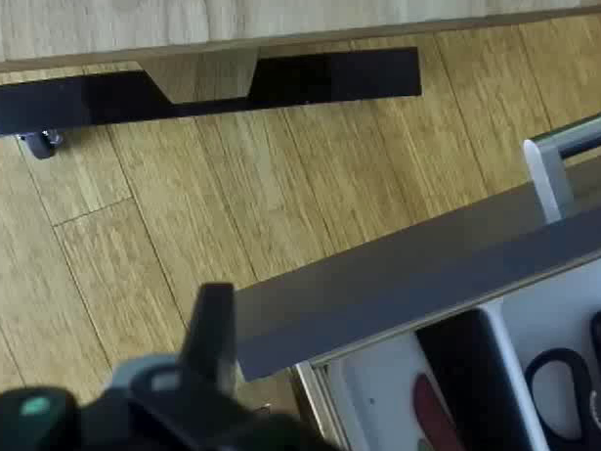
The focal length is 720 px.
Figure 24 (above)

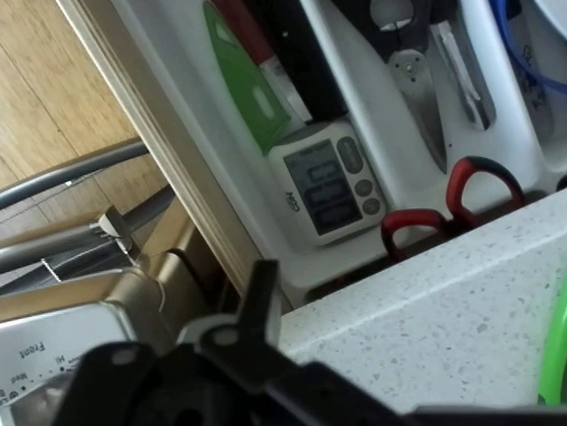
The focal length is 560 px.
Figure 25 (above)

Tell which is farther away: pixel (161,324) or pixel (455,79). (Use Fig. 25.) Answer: Pixel (455,79) is farther.
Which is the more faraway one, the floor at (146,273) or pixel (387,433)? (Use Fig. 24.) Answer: The floor at (146,273) lies farther out.
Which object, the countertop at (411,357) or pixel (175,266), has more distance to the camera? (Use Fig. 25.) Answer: Pixel (175,266) sits farther back.
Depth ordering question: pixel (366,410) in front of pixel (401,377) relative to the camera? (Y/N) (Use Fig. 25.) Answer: Y
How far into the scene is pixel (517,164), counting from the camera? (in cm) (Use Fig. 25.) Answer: That's 36.9 cm.
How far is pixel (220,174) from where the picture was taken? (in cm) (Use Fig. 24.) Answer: The camera is 119.1 cm from pixel (220,174).
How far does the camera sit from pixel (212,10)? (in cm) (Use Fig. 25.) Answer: It's roughly 36.4 cm from the lens.
